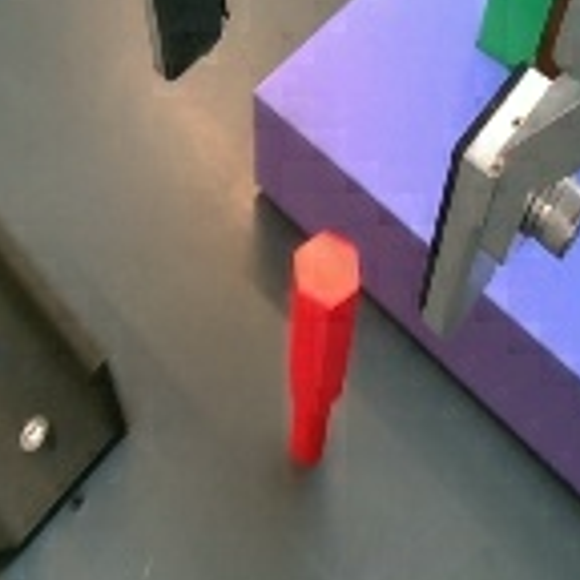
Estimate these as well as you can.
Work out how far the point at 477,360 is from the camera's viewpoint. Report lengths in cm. 28 centimetres
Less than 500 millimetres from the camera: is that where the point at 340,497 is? yes
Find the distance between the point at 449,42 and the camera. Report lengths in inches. 13 inches
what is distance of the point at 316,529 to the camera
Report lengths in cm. 26 centimetres
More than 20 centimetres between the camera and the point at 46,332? yes
